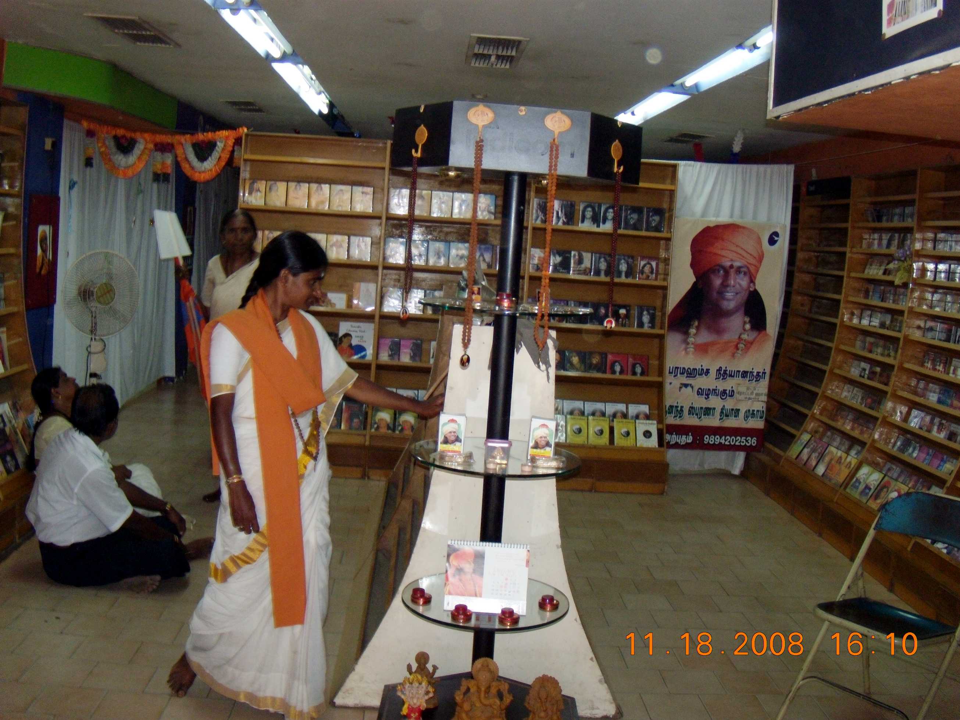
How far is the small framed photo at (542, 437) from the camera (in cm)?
269.5
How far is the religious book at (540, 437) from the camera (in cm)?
269.5
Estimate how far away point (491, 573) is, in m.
2.656
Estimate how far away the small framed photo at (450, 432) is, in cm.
255.8
